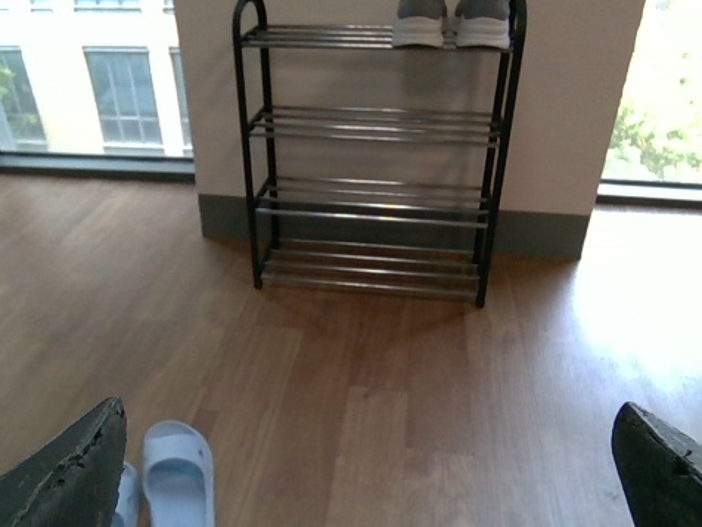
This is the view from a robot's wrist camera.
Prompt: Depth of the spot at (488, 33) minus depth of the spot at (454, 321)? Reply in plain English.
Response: About -14.8 cm.

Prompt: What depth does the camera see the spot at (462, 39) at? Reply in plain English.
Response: 93.3 cm, roughly.

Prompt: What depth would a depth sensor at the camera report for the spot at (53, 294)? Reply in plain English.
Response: About 108.8 cm.

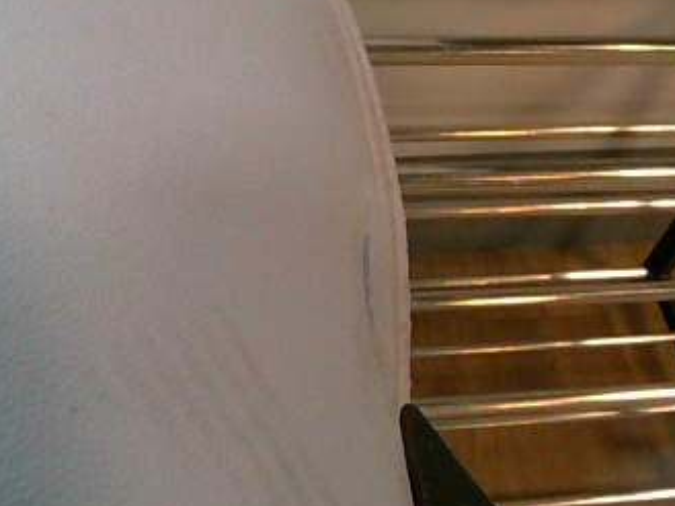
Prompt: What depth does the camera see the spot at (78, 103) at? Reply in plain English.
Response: 6.7 cm, roughly.

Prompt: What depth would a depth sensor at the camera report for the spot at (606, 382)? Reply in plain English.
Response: About 67.3 cm.

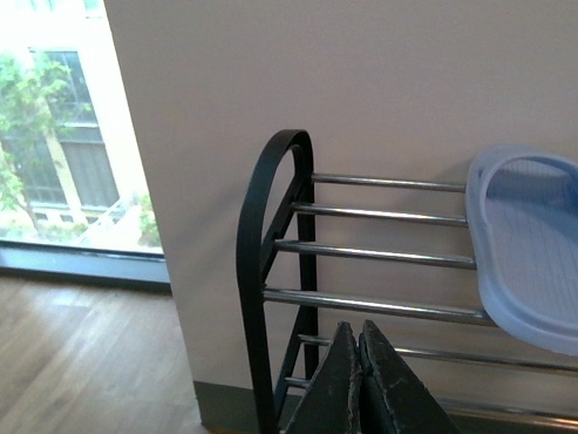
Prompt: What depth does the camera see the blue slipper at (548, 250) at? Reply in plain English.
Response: 30.8 cm, roughly.

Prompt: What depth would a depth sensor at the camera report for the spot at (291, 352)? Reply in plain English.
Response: About 46.6 cm.

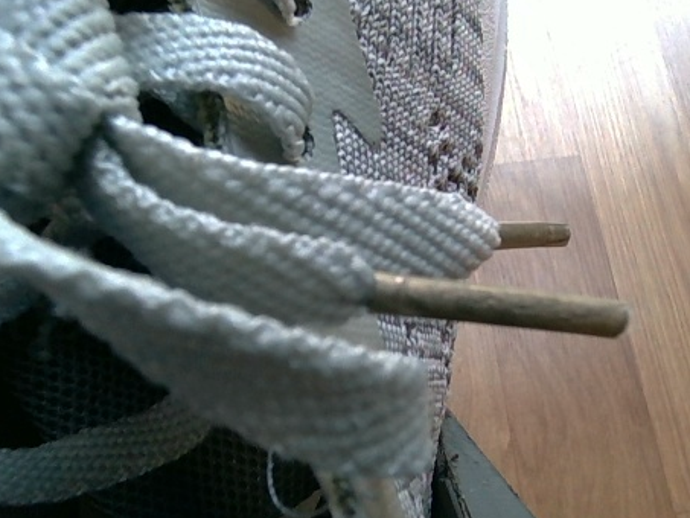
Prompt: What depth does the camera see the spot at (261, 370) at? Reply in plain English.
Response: 6.3 cm, roughly.

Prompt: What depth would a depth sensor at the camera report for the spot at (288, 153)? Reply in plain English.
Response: About 7.2 cm.

